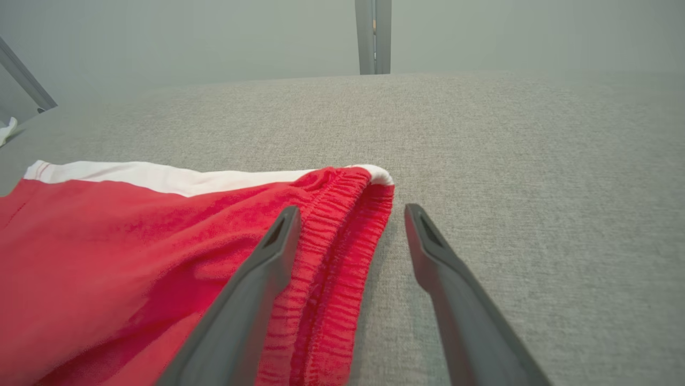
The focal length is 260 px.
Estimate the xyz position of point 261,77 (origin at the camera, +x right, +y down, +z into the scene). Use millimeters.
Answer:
(-206, -293, 671)

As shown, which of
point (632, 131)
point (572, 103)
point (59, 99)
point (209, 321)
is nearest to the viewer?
point (209, 321)

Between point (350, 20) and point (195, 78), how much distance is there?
1.422 ft

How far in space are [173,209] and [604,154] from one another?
0.952 feet

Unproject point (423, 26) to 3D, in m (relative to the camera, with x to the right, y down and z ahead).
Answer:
(0.172, -0.353, 0.555)

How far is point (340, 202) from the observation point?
118 millimetres

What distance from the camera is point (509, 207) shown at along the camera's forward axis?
158 millimetres

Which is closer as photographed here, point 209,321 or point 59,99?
point 209,321

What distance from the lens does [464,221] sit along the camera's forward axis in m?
0.154

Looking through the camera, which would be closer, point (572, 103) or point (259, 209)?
point (259, 209)

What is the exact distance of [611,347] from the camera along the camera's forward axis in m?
0.107

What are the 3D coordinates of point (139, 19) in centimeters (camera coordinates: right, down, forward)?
(-47.8, -40.9, 59.9)

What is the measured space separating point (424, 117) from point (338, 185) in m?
0.149

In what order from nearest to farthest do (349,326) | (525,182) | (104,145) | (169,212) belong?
1. (349,326)
2. (169,212)
3. (525,182)
4. (104,145)

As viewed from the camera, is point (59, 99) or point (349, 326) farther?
point (59, 99)

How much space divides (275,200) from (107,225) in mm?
112

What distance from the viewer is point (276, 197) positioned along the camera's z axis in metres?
0.127

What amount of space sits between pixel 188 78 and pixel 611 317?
867mm

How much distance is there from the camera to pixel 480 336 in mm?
60

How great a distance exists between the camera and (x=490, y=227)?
150 mm

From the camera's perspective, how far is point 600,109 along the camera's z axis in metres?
0.224

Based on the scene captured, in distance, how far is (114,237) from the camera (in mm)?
150

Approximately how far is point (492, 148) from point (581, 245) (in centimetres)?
8.6
